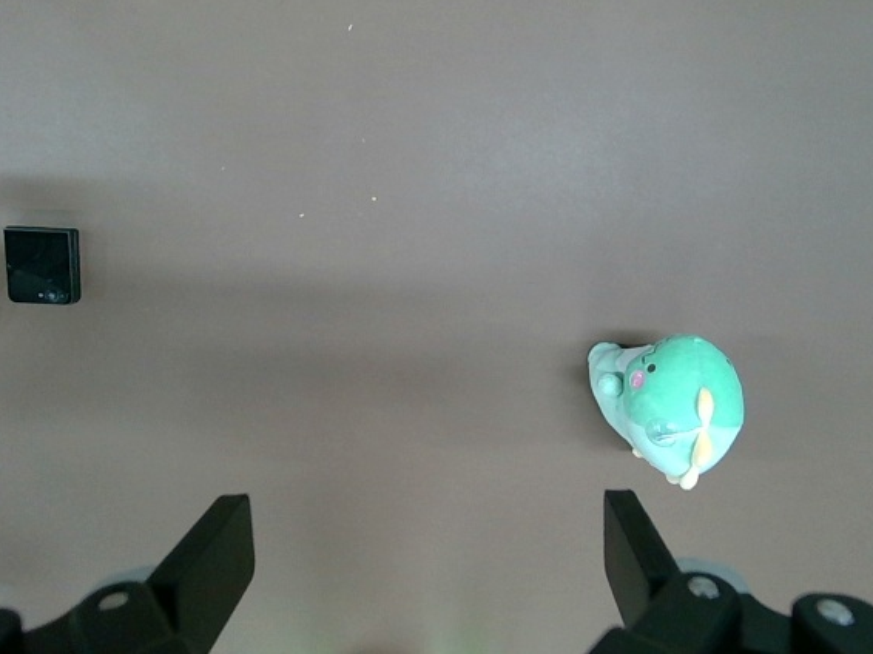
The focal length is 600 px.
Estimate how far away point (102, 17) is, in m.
0.626
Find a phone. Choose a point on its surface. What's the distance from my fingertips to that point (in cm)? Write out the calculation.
Where the fingertips would meet: at (428, 503), depth ~ 16.4 cm
Phone: at (42, 267), depth ~ 64.7 cm
Forward = object depth - fingertip depth = 64.7 - 16.4 = 48.3 cm
Right of the fingertips ~ -45.5 cm
Down from the fingertips ~ -8.0 cm
Straight-line distance = sqrt(forward**2 + right**2 + down**2) = sqrt(48.3**2 + (-45.5)**2 + (-8.0)**2) = 66.8 cm
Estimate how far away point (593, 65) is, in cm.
62.9
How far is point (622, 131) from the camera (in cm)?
63.8
